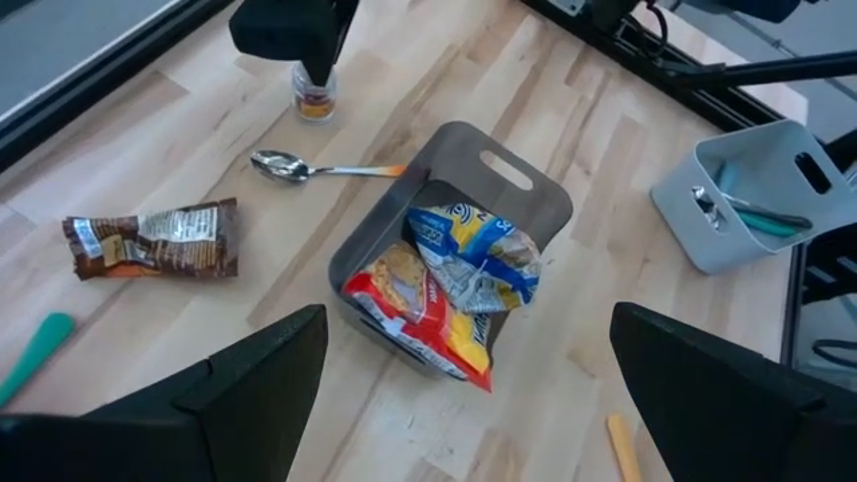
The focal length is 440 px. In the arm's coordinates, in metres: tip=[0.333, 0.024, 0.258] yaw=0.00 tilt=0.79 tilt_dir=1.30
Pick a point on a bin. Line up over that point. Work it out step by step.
Bin: at (537, 201)
Going straight down, the gripper lands at: (359, 397)
Offset right in the image ≈ 0.149 m
Offset up in the image ≈ 0.172 m
Image right, in the arm's axes = (cos(yaw), sin(yaw)) = (cos(0.00), sin(0.00)) = (1.000, 0.000)
Image up, in the arm's axes = (-sin(yaw), cos(yaw)) = (0.000, 1.000)
Move = offset right × image right + offset up × image up = 0.149 × (1.000, 0.000) + 0.172 × (0.000, 1.000) = (0.149, 0.172) m
Target = tip + move = (0.333, 0.024) + (0.149, 0.172) = (0.482, 0.196) m
Distance to move = √(0.149² + 0.172²) = 0.228 m
Lined up before moving (within 0.02 m)? 0.228 ≥ 0.02, so no
